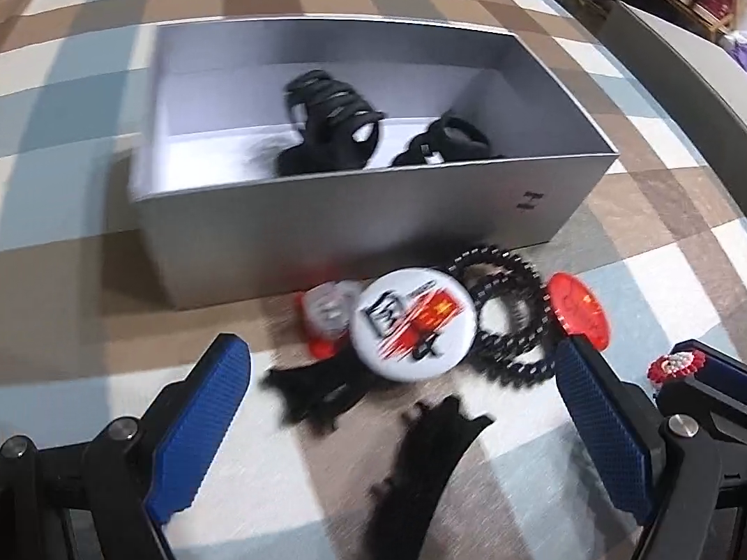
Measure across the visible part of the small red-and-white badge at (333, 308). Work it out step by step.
True size ~ 2.3 cm
Opposite edges: (326, 283), (343, 344)
Size in the image = sqrt((343 - 326)**2 + (344 - 283)**2) = 63 px
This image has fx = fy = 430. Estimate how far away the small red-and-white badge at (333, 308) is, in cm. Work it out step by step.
Depth = focal length * true size / size in the image = 430 * 2.3 / 63 = 15.7 cm
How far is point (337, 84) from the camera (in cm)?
17.2
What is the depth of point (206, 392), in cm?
8.4
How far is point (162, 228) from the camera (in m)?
0.104
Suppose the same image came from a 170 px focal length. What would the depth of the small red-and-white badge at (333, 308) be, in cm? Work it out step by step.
Depth = focal length * true size / size in the image = 170 * 2.3 / 63 = 6.2 cm
